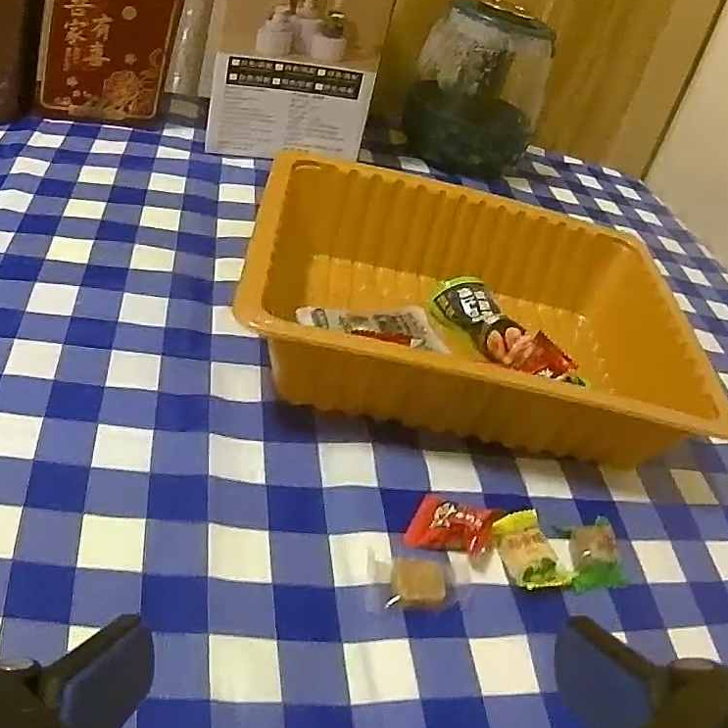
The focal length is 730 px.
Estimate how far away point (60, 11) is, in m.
0.487
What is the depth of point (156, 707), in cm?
24.8
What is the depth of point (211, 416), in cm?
36.2
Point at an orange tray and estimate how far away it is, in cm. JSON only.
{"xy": [344, 237], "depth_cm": 48.6}
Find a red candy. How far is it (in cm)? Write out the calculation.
Location: (442, 524)
Opposite edges: (414, 518), (490, 539)
Apparent size = √((490 - 414)² + (539 - 518)²) = 79 px
Real size ≈ 3.7 cm
Distance from the camera = focal length × real size / apparent size = 730 × 3.7 / 79 = 34.2 cm
